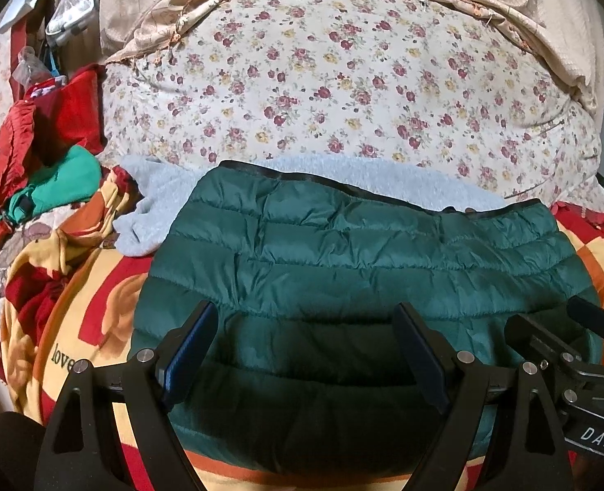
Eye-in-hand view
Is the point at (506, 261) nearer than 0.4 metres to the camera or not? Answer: Yes.
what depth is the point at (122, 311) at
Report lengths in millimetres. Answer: 238 millimetres.
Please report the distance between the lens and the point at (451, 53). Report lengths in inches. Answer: 13.8 inches.
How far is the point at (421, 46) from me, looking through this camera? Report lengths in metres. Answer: 0.356 metres.
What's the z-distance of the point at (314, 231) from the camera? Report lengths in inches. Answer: 7.8 inches.
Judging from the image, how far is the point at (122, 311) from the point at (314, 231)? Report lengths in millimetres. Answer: 244 millimetres.
